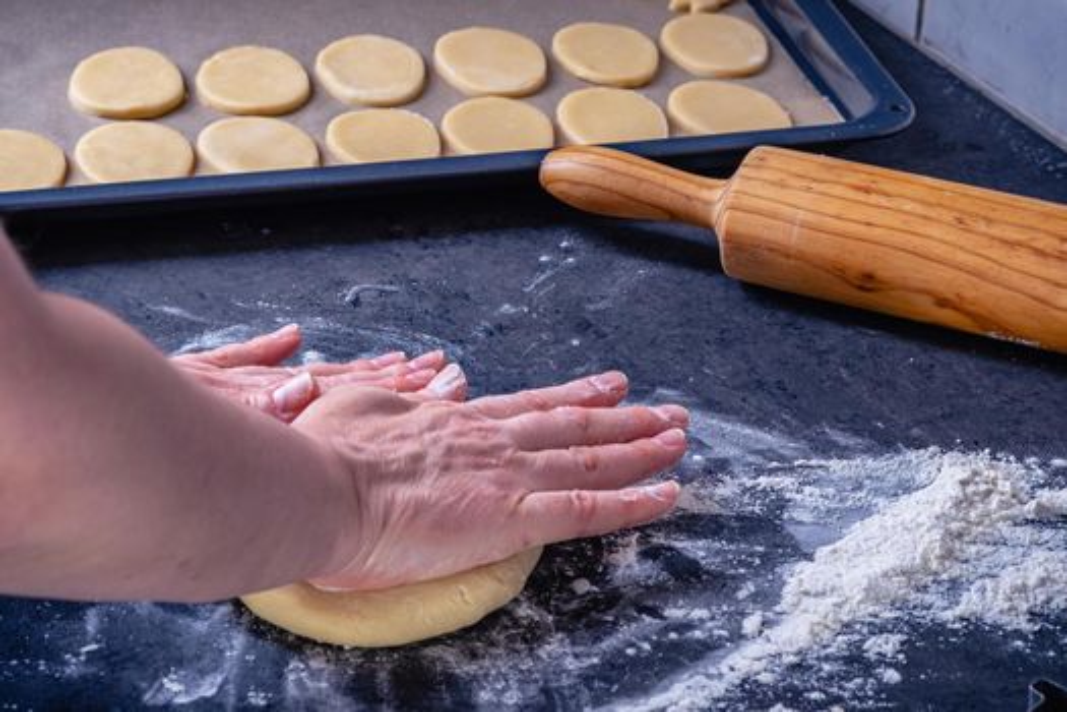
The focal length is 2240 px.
Width of the rolling pin handle please. A rough figure will do.
Answer:
My estimate is 35 mm.
What's the span of the rolling pin handle along its longest direction? A rough figure will do.
Answer:
About 103 mm, I think.
distance camera the rolling pin handle
A rough figure will do.
Answer:
Somewhere near 1310 mm.
